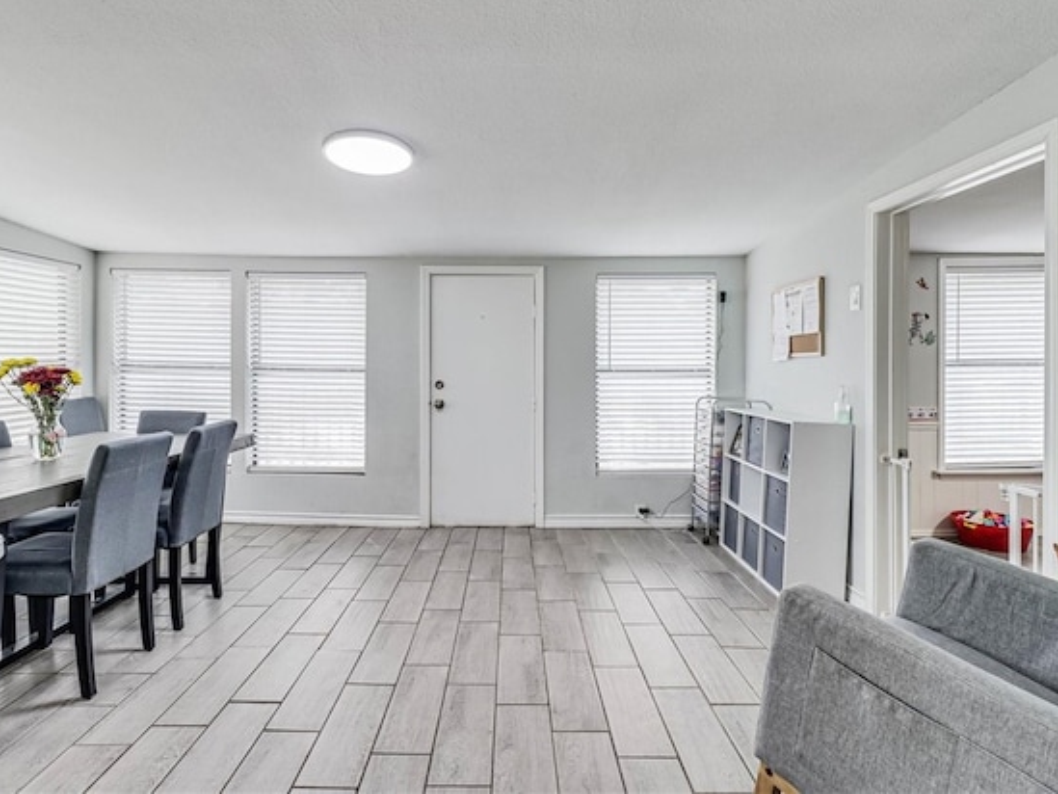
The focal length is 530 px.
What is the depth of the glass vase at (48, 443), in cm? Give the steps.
Endpoints: (59, 419), (58, 457)
Actual size ≈ 18.1 cm
Size in pixels = sqrt((59 - 58)^2 + (457 - 419)^2) = 38 px
Distance from the camera = focal length * actual size / size in pixels = 530 * 18.1 / 38 = 252.4 cm
